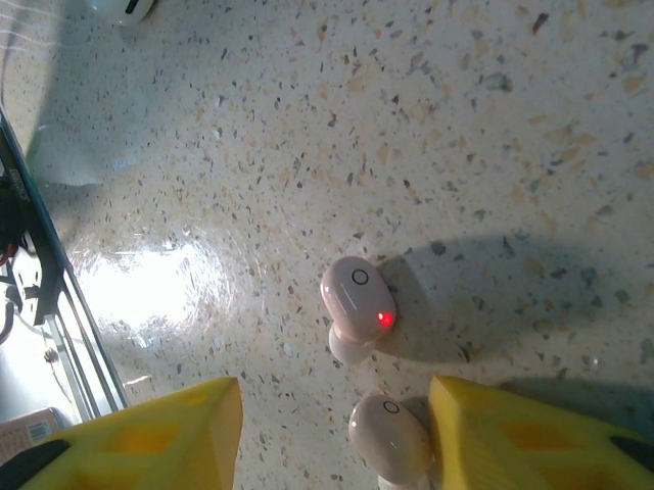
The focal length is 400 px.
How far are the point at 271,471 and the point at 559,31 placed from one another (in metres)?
0.15

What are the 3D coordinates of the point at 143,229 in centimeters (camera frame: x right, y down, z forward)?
(-8.9, -1.0, 19.2)

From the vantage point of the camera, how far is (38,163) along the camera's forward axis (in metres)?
0.30

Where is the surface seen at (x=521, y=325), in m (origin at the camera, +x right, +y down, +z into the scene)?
(0.039, 0.016, 0.081)

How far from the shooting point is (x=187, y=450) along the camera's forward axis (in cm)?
6.2

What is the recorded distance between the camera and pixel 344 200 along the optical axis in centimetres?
10.9

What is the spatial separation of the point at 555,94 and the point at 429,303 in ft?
0.17

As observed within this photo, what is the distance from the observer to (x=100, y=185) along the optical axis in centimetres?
22.4

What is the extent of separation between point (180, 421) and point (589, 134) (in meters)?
0.09

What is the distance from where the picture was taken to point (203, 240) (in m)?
0.16

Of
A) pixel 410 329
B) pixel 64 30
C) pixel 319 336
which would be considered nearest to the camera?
pixel 410 329

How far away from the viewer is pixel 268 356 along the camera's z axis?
0.14 m

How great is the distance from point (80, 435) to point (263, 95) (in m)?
0.10

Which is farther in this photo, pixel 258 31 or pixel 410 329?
pixel 258 31

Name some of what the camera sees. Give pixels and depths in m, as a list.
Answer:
- tabletop (511, 123): 0.080 m
- pale pink earbud (358, 299): 0.093 m

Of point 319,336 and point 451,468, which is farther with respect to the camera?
point 319,336

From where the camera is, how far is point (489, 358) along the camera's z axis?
0.09 metres

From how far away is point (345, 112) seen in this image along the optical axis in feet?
0.35
